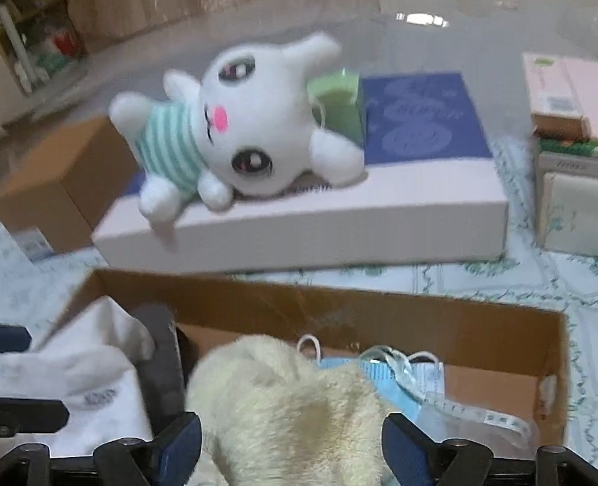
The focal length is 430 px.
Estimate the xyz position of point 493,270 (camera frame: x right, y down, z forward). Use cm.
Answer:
(14.7, 1.7, 31.2)

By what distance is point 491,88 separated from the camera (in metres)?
0.545

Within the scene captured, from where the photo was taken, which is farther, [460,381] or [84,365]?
[460,381]

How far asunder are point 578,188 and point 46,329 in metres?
0.494

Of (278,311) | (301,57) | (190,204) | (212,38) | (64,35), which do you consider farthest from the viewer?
(64,35)

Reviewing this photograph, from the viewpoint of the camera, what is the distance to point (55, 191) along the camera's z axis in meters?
0.429

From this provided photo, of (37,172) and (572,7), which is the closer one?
(37,172)

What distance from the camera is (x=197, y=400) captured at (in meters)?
0.220

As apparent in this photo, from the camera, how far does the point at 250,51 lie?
32.0 centimetres

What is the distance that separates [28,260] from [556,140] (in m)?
0.595

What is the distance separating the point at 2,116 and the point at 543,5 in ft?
6.160

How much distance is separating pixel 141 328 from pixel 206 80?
0.199m

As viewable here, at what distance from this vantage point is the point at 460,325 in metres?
0.235

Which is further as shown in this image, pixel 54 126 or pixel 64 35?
pixel 64 35

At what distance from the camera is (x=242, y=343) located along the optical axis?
256 millimetres

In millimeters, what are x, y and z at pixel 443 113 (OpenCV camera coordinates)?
(138, -129, 401)

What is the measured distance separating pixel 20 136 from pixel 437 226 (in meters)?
1.594

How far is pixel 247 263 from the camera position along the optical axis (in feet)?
1.204

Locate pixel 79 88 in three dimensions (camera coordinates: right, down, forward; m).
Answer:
(-0.733, -0.555, 1.314)

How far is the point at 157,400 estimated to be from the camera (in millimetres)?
252

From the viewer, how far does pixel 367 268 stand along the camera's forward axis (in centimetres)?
34.4

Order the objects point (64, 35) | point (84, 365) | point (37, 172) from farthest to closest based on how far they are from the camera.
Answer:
1. point (64, 35)
2. point (37, 172)
3. point (84, 365)

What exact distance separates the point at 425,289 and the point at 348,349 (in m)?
0.076
